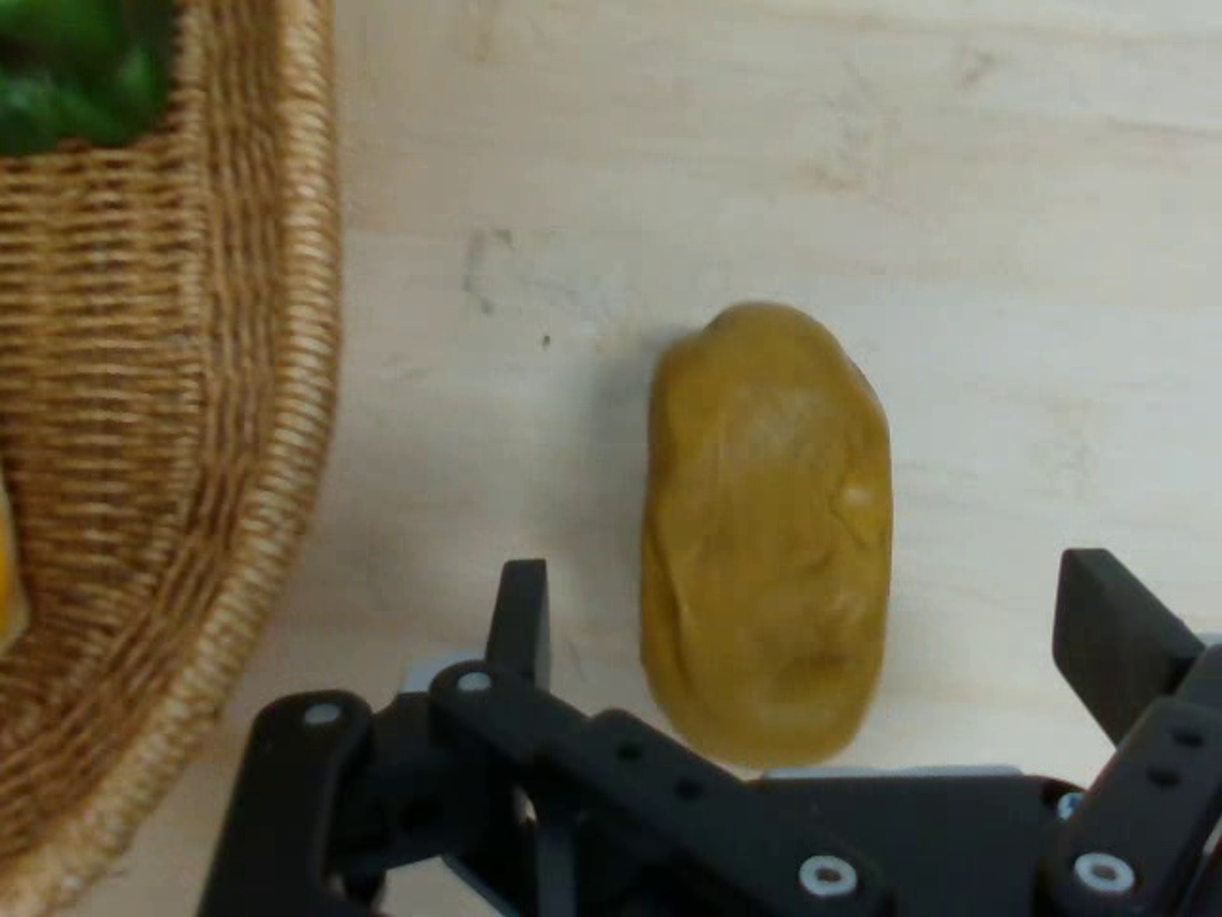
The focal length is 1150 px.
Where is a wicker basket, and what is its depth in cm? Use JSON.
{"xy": [191, 440], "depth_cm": 26.4}
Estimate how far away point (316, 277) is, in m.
0.202
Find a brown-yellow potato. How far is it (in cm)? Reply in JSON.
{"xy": [768, 530], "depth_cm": 22.0}
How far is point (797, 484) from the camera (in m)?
0.221
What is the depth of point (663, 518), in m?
0.223
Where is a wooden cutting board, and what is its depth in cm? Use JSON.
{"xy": [1032, 211], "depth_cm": 28.3}
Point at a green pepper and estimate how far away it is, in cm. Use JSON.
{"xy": [77, 67], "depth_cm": 24.4}
